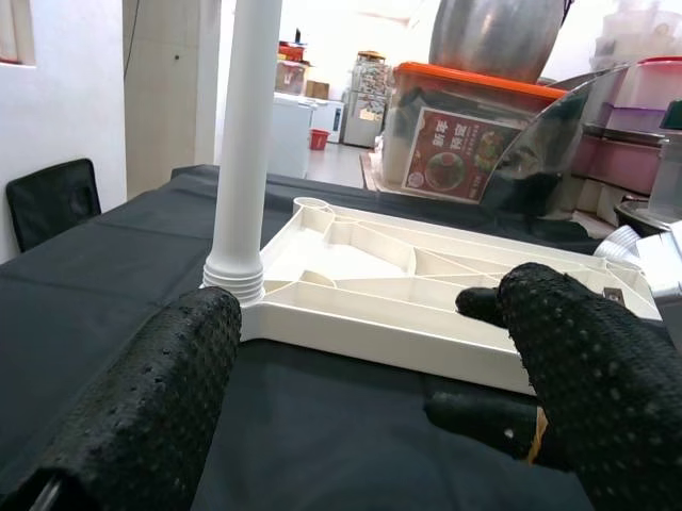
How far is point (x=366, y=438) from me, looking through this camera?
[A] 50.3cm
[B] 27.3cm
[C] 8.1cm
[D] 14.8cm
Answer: [B] 27.3cm
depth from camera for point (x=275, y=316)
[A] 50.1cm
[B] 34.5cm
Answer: [B] 34.5cm
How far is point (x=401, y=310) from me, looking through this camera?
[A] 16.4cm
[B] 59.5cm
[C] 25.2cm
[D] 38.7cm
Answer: [D] 38.7cm
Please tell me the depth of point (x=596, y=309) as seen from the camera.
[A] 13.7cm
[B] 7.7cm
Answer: [B] 7.7cm
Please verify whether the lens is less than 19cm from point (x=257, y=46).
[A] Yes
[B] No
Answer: [B] No
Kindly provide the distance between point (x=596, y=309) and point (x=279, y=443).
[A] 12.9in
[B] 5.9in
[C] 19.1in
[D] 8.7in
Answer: [D] 8.7in
